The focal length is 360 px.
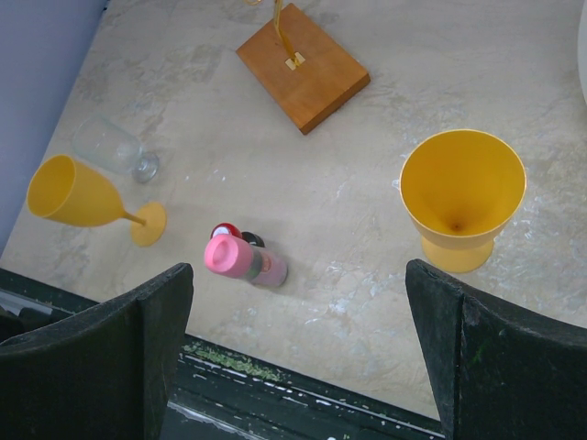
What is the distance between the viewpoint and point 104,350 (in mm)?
83

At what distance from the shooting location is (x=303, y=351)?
1.412ft

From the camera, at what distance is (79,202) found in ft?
1.411

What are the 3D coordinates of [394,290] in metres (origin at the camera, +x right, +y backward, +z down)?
(0.108, -0.409, 0.074)

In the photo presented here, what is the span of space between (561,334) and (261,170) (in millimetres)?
479

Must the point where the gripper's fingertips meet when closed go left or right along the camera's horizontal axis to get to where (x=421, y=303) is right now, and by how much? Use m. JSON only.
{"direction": "right", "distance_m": 0.045}

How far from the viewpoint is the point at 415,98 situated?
0.466m

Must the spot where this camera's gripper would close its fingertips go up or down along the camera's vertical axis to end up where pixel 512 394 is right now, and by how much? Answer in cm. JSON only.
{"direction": "down", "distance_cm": 2.0}

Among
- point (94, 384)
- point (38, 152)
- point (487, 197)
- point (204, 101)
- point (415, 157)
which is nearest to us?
point (94, 384)

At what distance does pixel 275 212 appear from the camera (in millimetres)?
498

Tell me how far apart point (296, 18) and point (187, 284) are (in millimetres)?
540

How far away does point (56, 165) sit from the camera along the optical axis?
454 millimetres

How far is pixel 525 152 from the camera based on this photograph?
1.301 feet

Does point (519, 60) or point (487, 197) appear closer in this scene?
point (487, 197)

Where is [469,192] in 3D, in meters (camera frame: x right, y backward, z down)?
(0.148, -0.313, -0.028)

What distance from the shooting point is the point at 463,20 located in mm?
471

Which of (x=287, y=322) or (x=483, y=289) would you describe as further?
(x=287, y=322)

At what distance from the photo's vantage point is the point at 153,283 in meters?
0.117

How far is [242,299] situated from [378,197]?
222 mm

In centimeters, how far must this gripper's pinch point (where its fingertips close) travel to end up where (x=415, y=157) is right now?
16.6

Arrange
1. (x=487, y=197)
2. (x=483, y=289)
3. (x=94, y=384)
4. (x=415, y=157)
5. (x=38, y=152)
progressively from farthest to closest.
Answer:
1. (x=38, y=152)
2. (x=483, y=289)
3. (x=487, y=197)
4. (x=415, y=157)
5. (x=94, y=384)

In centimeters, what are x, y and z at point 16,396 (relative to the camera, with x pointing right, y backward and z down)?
(-4.6, -5.8, 2.8)

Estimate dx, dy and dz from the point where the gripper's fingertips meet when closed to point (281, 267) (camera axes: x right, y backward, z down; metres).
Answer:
(-0.021, -0.292, 0.036)

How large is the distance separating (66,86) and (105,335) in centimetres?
96.3

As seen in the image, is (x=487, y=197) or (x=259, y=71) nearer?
(x=487, y=197)

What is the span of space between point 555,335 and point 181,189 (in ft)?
1.860

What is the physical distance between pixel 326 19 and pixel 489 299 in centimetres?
57.7
